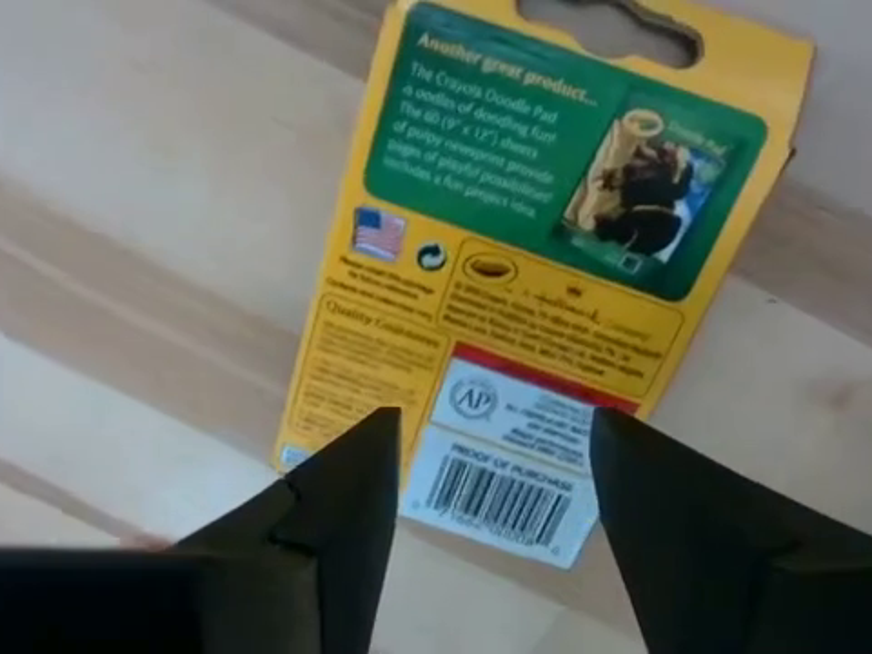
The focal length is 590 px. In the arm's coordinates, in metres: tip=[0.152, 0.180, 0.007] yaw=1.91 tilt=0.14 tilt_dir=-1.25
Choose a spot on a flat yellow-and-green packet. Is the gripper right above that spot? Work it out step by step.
Flat yellow-and-green packet: at (549, 218)
Spot straight below the gripper: (501, 401)
Gap right in the image ≈ 0.008 m
Gap up in the image ≈ 0.037 m
Image right, in the arm's axes = (cos(yaw), sin(yaw)) = (cos(1.91), sin(1.91)) = (-0.333, 0.943)
Image up, in the arm's axes = (-sin(yaw), cos(yaw)) = (-0.943, -0.333)
Move = gap right × image right + gap up × image up = 0.008 × (-0.333, 0.943) + 0.037 × (-0.943, -0.333) = (-0.038, -0.005) m
Goal = tip + move = (0.152, 0.180) + (-0.038, -0.005) = (0.114, 0.175) m
Length of the move = √((-0.038)² + (-0.005)²) = 0.038 m
Lined up (within 0.02 m)? 0.038 ≥ 0.02, so no
